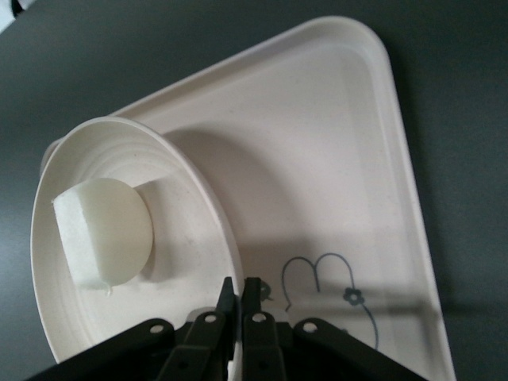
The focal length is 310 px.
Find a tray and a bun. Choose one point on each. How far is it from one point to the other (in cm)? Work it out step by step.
Tray: at (317, 152), depth ≈ 17.0 cm
Bun: at (104, 230), depth ≈ 17.5 cm
Gap across the image ≈ 12.9 cm
Depth gap = 17.5 − 17.0 = 0.5 cm
Total distance = √(gap across the image² + depth gap²) = √(12.9² + 0.5²) = 12.9 cm
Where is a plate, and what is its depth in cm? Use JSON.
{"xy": [187, 266], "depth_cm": 20.1}
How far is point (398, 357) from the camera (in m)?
0.149
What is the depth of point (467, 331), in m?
0.139
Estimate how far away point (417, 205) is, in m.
0.143
